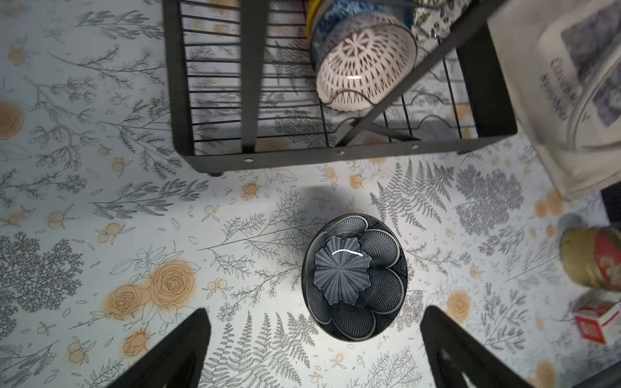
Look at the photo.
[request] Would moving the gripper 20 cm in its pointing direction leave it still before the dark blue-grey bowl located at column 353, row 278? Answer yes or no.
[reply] No
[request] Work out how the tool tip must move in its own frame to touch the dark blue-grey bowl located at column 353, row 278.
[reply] 0.046 m right, 0.114 m down, 0.125 m forward
